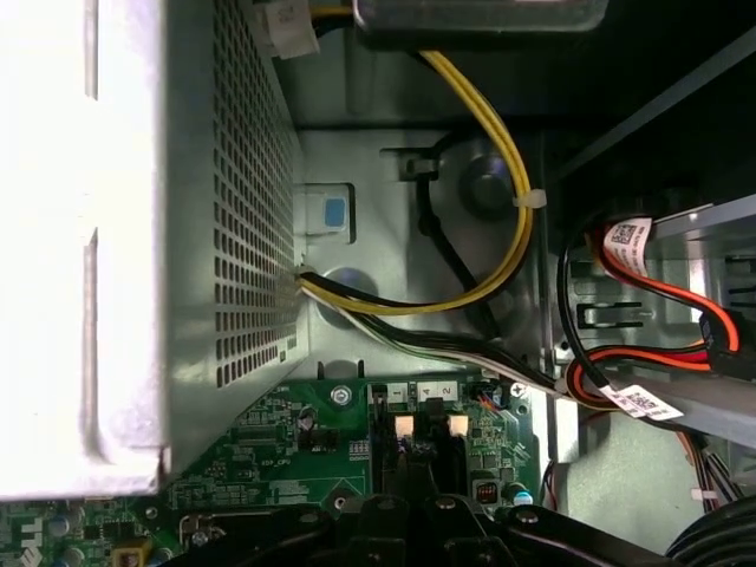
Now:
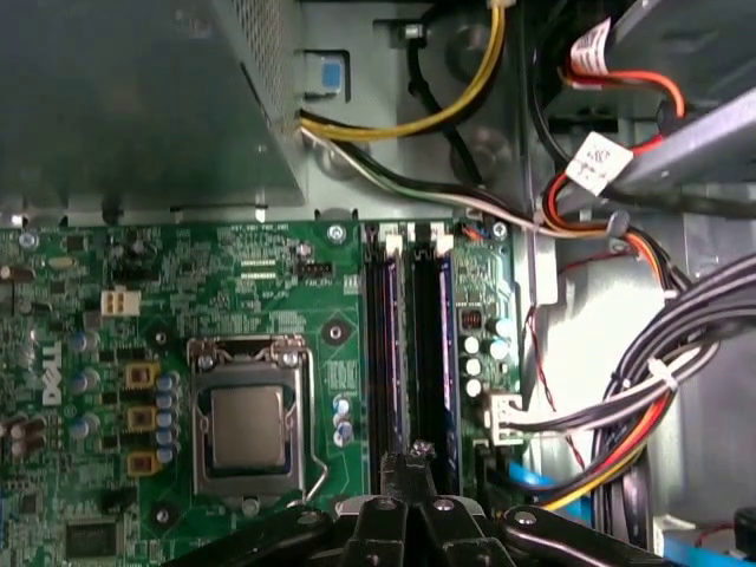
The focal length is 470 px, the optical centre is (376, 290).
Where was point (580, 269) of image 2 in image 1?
[602, 419]
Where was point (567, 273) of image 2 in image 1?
[589, 423]
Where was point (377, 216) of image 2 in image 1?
[385, 371]
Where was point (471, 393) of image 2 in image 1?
out of view
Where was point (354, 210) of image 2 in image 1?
[360, 362]
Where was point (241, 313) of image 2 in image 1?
[238, 484]
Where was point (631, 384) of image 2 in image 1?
out of view
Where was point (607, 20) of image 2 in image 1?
[648, 220]
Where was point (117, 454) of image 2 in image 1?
out of view
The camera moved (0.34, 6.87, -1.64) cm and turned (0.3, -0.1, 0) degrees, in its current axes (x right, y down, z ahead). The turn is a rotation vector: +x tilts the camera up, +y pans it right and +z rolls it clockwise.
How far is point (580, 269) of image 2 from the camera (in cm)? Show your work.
Match in image 1: (602, 419)
Lens distortion: small
Corrected for the turn = (602, 419) rotated by (-0.3, 0.1, 0) degrees = (603, 422)
Shift in y = 422 - 269 = 153 px
Pixels from centre = 422 - 290 = 132 px
Depth = (focal length * move down - pixels from centre * move ahead) / shift = (470 * 6.87 - 132 * (-1.64)) / 153 = (3228.9 - (-216.48)) / 153 = 3445.38 / 153 = 22.5 cm
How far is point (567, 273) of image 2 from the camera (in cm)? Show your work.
Match in image 1: (589, 423)
Lens distortion: small
Corrected for the turn = (589, 423) rotated by (-0.3, 0.1, 0) degrees = (590, 426)
Shift in y = 426 - 273 = 153 px
Pixels from centre = 426 - 290 = 136 px
Depth = (focal length * move down - pixels from centre * move ahead) / shift = (470 * 6.87 - 136 * (-1.64)) / 153 = (3228.9 - (-223.04)) / 153 = 3451.94 / 153 = 22.6 cm
